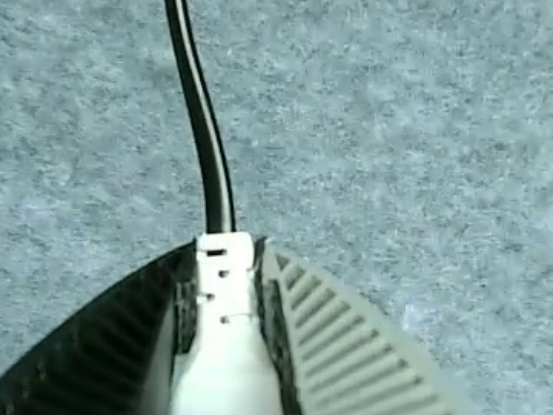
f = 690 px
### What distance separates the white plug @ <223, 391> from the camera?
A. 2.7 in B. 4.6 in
B

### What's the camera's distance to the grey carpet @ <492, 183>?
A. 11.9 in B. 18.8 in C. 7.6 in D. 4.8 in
C

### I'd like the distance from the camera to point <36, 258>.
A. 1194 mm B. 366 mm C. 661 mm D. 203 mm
D

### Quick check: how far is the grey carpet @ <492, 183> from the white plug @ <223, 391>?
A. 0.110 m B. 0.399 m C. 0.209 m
A

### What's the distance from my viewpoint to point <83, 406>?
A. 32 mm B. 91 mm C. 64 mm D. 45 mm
B

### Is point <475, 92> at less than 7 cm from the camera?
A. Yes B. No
B

